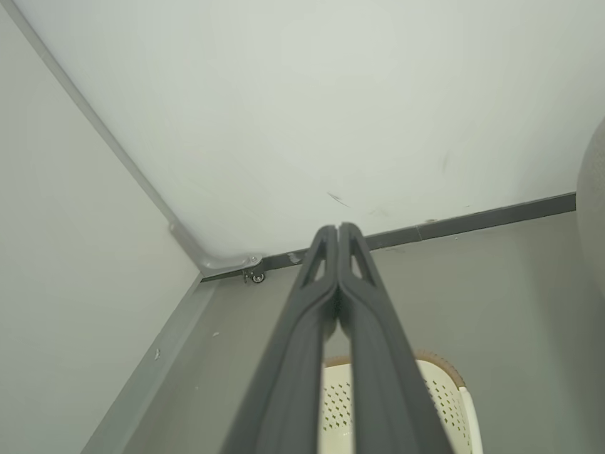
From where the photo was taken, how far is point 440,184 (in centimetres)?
78.2

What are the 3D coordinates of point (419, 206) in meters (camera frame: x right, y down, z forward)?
(0.278, -0.049, 0.830)

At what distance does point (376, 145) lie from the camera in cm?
76.4

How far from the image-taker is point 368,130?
0.749m

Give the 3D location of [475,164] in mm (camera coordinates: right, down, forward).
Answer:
(368, -132, 731)

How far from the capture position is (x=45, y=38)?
32.38 inches

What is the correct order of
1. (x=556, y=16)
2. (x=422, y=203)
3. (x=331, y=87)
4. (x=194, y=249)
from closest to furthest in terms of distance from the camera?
(x=556, y=16), (x=331, y=87), (x=422, y=203), (x=194, y=249)

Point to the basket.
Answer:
(442, 388)

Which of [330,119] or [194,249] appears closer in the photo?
[330,119]

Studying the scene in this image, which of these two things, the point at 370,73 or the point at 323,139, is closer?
the point at 370,73

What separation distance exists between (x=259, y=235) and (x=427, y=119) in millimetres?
555

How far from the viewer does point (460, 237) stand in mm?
817

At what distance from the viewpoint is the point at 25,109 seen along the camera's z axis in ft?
2.529

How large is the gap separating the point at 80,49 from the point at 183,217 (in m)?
0.481

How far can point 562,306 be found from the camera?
574 millimetres

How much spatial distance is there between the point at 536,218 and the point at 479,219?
11.8 centimetres

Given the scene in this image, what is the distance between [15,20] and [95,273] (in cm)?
59.6

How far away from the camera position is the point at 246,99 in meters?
0.783
